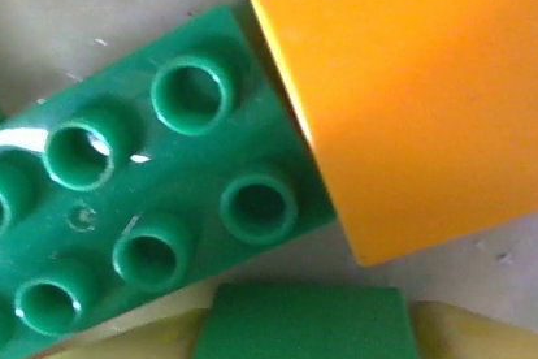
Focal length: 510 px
### Rotate this image 180 degrees: would the yellow-orange lego at (x=493, y=64) then appear higher than the green lego at (x=166, y=169)?
No

### If you removed whichever of the green lego at (x=166, y=169) or the yellow-orange lego at (x=493, y=64) is further left in the image, which would remain?
The yellow-orange lego

### Viewed upside down, would the yellow-orange lego at (x=493, y=64) look higher in the photo than the green lego at (x=166, y=169)?
No

### A vertical partition drawn in the image halfway between the green lego at (x=166, y=169) and the yellow-orange lego at (x=493, y=64) splits the picture in two. Which part holds the yellow-orange lego at (x=493, y=64): left or right?
Right

